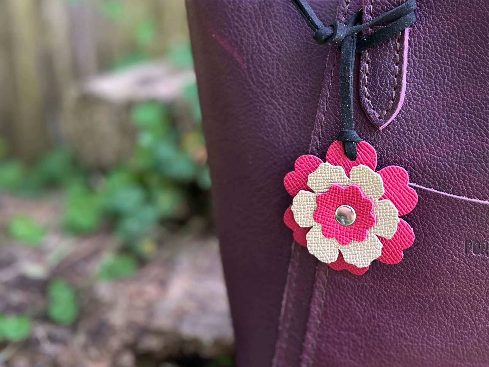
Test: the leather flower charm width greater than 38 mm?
Yes.
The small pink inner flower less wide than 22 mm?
No.
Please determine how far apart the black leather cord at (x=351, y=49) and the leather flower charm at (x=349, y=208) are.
81 mm.
